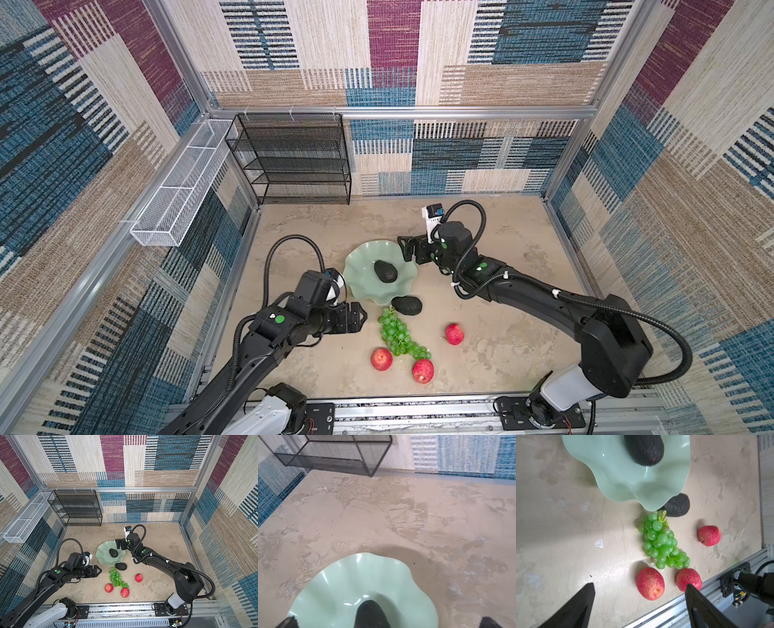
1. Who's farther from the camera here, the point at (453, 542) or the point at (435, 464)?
the point at (435, 464)
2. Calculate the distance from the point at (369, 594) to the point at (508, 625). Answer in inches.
8.3 inches
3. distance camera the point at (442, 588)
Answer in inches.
12.2 inches
